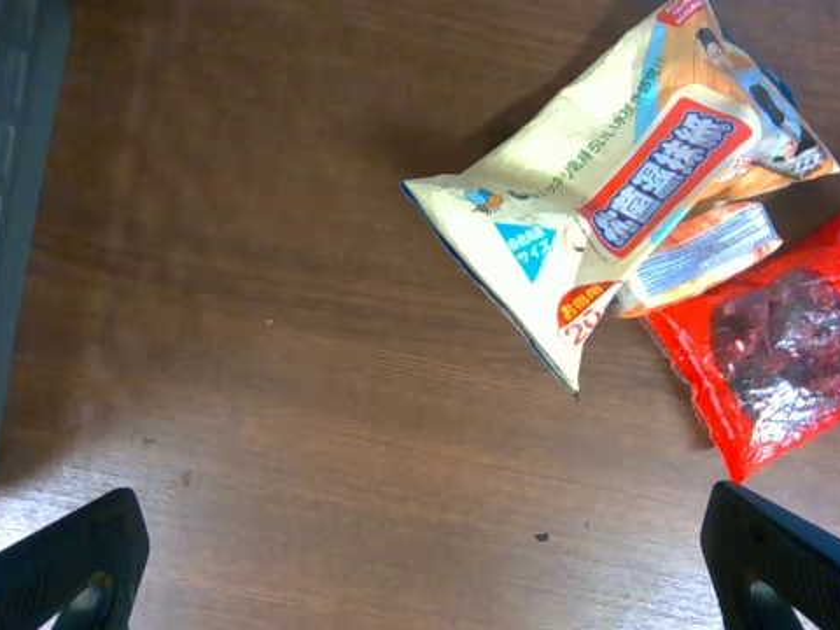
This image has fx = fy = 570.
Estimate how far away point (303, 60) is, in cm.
32.6
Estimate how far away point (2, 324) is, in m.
0.314
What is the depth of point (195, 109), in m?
0.329
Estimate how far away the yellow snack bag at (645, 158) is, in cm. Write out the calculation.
Physical size: about 18.2 cm
Endpoints: (485, 290), (758, 66)
Size in pixels = sqrt((758 - 485)^2 + (290 - 66)^2) = 353 px
Depth = focal length * physical size / size in pixels = 570 * 18.2 / 353 = 29.4 cm
